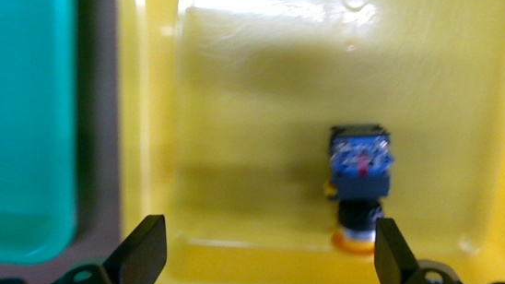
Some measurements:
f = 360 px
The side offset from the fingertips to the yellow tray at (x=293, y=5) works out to 1 cm to the right.
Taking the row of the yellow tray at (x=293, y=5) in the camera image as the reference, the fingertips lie below it.
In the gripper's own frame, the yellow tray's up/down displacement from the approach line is 11 cm up.
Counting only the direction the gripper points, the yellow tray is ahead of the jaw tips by 7 cm.
